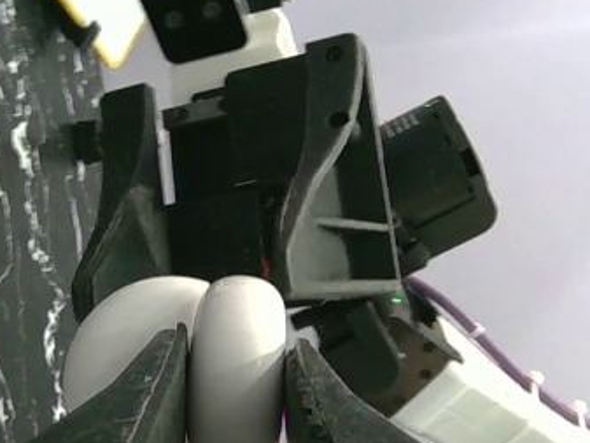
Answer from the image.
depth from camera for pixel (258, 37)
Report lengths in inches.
12.0
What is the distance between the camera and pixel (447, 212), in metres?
0.348
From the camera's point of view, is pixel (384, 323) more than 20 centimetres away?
yes
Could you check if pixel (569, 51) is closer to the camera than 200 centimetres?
yes
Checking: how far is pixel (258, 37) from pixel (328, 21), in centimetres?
49.3
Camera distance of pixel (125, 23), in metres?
0.675
